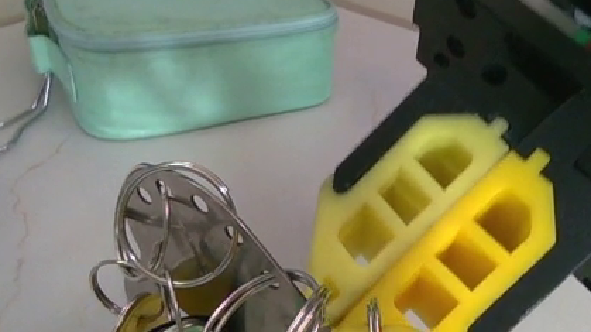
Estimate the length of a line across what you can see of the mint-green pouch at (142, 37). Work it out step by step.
Actual size ≈ 24.2 cm
Opposite edges: (29, 40), (336, 32)
Size in the image = √((336 - 29)² + (40 - 32)²) = 307 px
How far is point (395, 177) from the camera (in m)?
0.122
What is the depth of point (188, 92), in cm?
43.1
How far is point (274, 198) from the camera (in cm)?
40.0
